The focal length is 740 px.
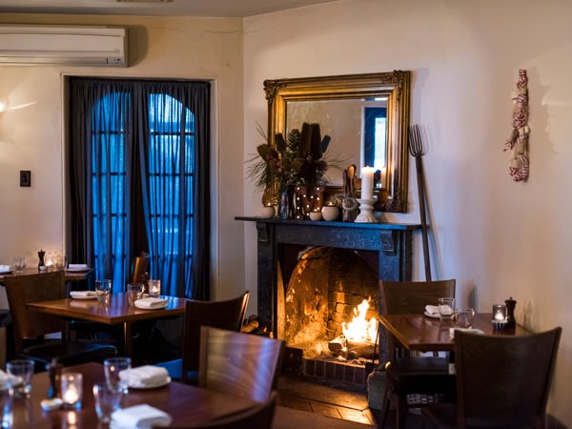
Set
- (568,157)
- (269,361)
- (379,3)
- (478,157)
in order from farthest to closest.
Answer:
(379,3), (478,157), (568,157), (269,361)

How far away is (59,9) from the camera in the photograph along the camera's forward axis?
580 cm

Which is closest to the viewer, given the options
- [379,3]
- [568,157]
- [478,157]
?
[568,157]

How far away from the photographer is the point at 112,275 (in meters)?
6.05

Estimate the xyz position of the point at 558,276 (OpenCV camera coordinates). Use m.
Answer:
(1.27, 0.29, 3.46)

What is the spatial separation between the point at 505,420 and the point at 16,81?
4650 mm

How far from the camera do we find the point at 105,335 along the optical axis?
603 cm

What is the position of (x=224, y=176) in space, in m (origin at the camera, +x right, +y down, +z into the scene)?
(-0.50, -0.31, 6.09)

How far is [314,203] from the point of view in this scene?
18.2 ft

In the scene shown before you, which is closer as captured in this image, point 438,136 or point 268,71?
point 438,136

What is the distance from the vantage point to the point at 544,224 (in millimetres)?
3602

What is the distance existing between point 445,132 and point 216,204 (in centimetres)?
209

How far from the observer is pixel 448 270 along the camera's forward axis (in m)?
4.83

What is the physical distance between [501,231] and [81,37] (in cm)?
354

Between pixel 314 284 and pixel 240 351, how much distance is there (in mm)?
3186

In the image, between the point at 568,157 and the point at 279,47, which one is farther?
the point at 279,47

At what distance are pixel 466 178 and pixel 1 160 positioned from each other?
367 centimetres

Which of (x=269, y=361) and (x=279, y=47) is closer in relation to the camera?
(x=269, y=361)

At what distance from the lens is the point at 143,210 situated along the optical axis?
6125 mm

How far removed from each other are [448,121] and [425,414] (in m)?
2.25

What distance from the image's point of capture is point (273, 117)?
582 centimetres

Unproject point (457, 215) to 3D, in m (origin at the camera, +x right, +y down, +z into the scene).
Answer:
(1.09, 0.01, 4.73)

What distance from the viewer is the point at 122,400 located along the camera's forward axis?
2.46 meters
